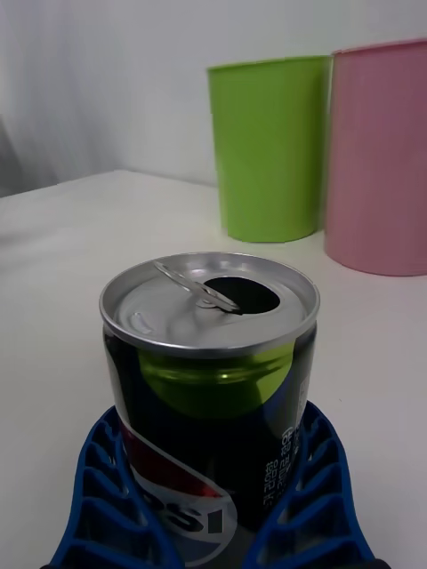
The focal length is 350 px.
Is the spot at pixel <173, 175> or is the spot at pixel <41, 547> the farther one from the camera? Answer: spot at pixel <173, 175>
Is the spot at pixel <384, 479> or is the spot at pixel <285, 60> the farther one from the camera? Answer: spot at pixel <285, 60>
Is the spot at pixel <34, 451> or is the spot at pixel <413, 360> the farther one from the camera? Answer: spot at pixel <413, 360>
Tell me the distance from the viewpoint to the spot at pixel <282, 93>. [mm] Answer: 396
